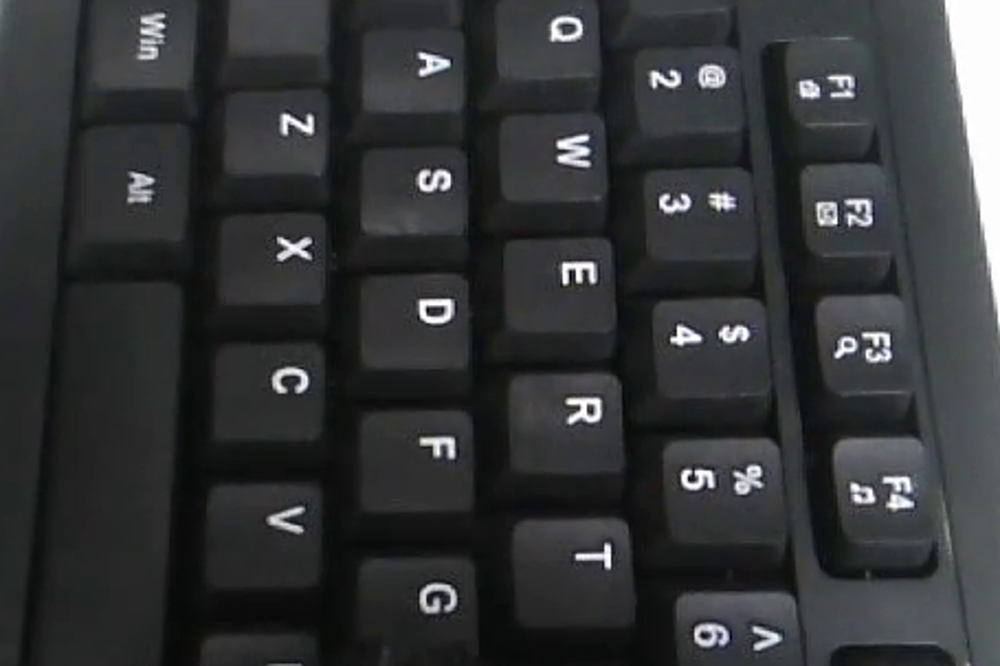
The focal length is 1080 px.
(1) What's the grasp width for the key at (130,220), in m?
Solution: I'd say 0.016 m.
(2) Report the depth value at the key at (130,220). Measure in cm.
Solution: 14.8 cm, roughly.
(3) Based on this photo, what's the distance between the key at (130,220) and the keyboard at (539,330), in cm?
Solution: Somewhere around 5.7 cm.
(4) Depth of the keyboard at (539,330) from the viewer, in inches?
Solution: Depth: 5.5 in.
